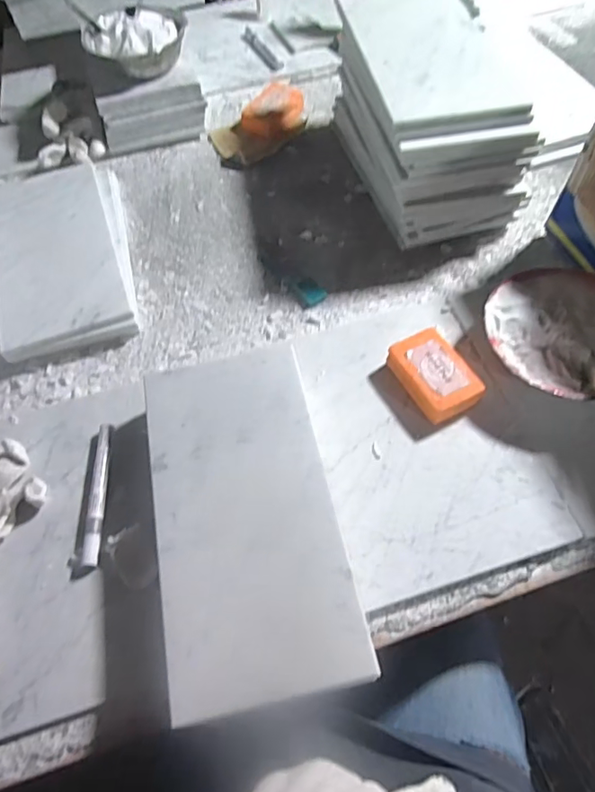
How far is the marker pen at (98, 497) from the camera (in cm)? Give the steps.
Edges: (106, 424), (88, 570)
Physical size parallel to the image plane ≈ 14.4 cm
Size in the image = sqrt((106 - 88)^2 + (570 - 424)^2) = 147 px
Focal length ≈ 520 px
Depth = focal length * physical size / size in the image = 520 * 14.4 / 147 = 50.9 cm
